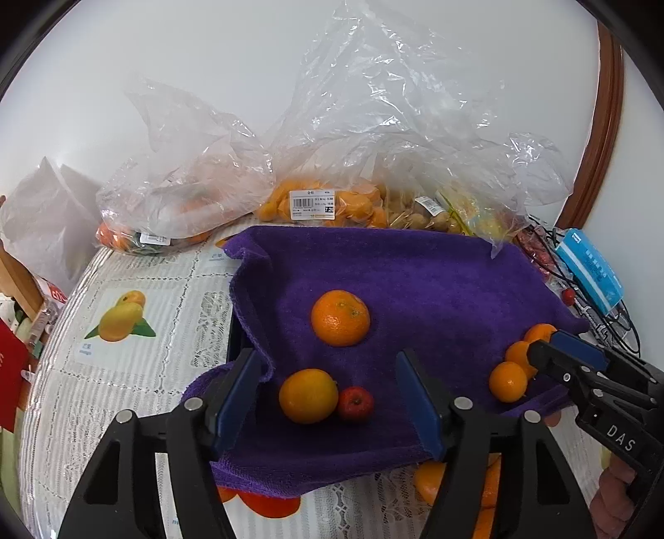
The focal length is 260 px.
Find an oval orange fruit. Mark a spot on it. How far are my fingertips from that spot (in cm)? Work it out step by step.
Where the fingertips would meet: pixel (327, 354), depth ≈ 13.1 cm
Oval orange fruit: pixel (340, 317), depth ≈ 17.2 cm
Forward = object depth - fingertip depth = 17.2 - 13.1 = 4.1 cm
Right of the fingertips ≈ 0.8 cm
Down from the fingertips ≈ -1.5 cm
Distance = √(forward² + right² + down²) = √(4.1² + 0.8² + (-1.5)²) = 4.4 cm
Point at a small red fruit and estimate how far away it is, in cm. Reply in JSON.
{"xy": [356, 401], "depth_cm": 14.0}
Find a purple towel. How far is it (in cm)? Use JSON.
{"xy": [436, 296], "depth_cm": 23.9}
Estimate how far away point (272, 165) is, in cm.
18.8
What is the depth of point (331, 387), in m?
0.140
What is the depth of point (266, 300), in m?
0.207
